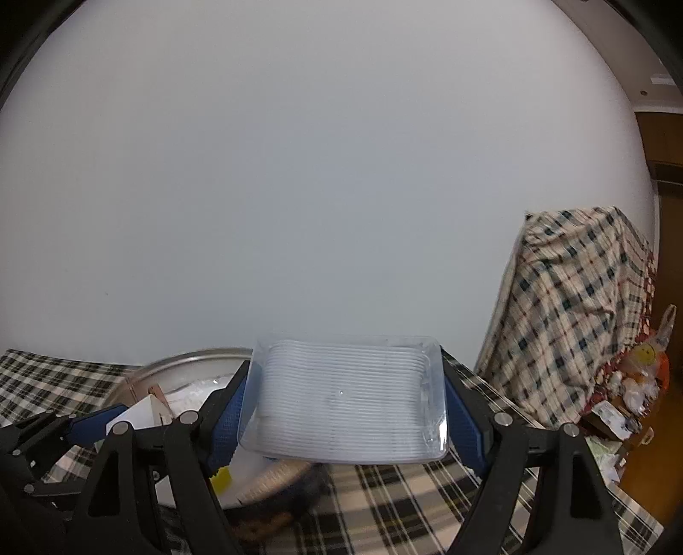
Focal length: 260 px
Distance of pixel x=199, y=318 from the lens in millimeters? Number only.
386

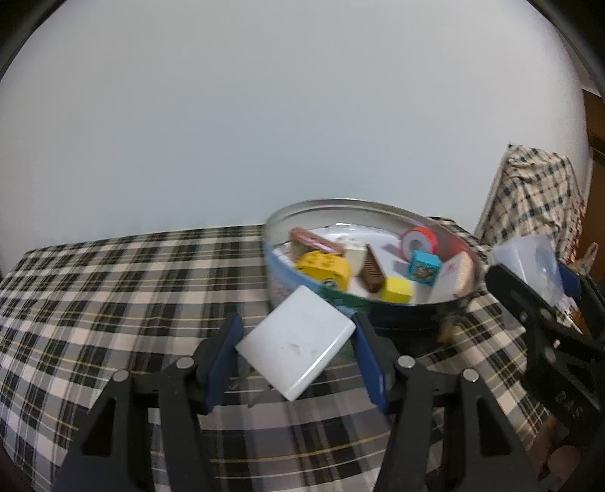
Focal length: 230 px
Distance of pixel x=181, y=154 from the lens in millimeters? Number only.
330

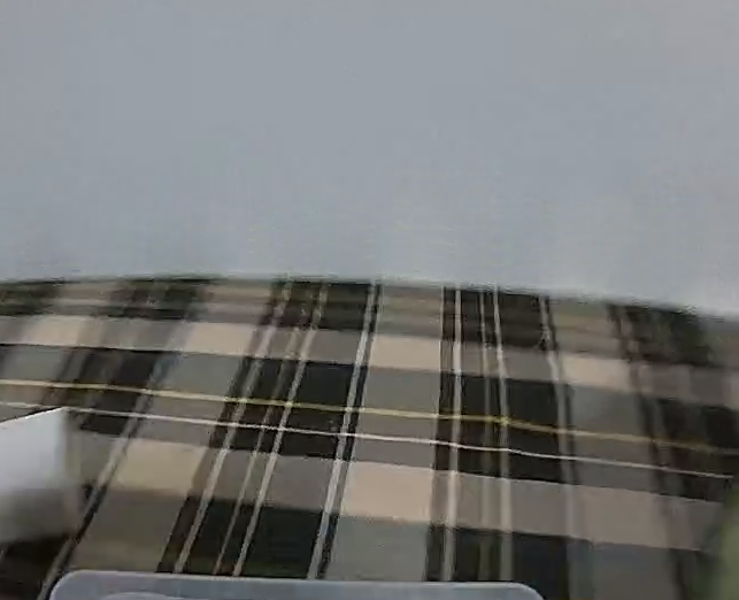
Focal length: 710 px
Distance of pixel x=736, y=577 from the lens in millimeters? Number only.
152

